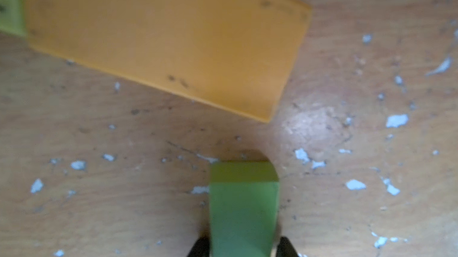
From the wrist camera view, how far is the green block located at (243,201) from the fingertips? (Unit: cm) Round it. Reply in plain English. The straight-line distance between the gripper tips and the green block located at (243,201) is 4 cm.
